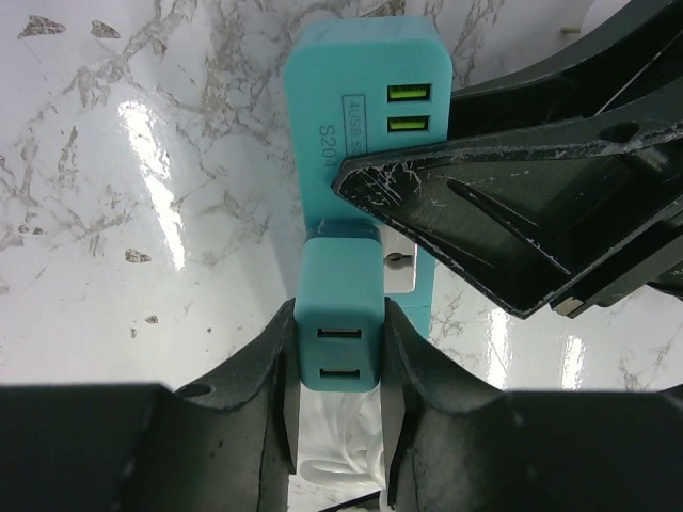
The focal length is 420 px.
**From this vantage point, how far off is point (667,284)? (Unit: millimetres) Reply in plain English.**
Point (667,284) is at a depth of 156 millimetres.

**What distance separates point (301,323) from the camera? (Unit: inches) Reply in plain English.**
The camera is separated from point (301,323) by 4.8 inches.

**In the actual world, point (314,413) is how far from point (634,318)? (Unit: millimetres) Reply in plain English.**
A string stretched from point (314,413) to point (634,318) would measure 237 millimetres.

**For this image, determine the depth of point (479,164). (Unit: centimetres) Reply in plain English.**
The z-distance from the camera to point (479,164) is 12.5 centimetres.

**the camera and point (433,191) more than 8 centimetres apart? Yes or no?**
Yes

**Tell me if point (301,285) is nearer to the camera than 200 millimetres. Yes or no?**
Yes

